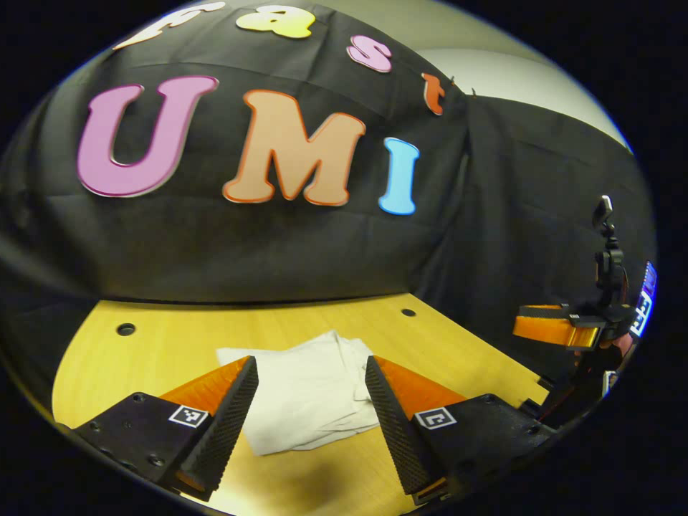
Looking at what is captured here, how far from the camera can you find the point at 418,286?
860mm

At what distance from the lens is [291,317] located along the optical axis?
595 mm

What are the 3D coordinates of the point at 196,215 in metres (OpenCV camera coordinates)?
(-0.301, -0.104, 0.397)

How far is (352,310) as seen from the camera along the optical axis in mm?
690

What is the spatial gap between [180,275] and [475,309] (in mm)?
969

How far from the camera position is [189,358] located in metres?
0.347

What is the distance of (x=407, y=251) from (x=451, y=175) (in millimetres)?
356

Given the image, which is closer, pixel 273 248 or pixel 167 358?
pixel 167 358

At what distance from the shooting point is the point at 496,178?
0.685m

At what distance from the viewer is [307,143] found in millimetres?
449

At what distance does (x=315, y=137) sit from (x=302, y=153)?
0.054 m

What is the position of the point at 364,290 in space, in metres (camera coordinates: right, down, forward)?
(0.067, 0.119, 0.731)

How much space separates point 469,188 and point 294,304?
0.811 meters

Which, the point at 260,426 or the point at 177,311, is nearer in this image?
the point at 260,426

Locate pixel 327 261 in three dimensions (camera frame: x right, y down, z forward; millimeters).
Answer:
(-43, 10, 619)

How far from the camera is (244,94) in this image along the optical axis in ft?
1.070

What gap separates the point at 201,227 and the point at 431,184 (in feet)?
2.239

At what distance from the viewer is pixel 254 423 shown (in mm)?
245

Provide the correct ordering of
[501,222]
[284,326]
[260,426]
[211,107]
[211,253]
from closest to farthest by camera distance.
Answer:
[260,426], [211,107], [211,253], [284,326], [501,222]

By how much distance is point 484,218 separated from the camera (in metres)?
0.743

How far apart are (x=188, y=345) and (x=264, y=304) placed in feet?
0.891

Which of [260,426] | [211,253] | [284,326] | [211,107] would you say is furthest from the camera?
[284,326]

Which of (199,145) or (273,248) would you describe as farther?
(273,248)
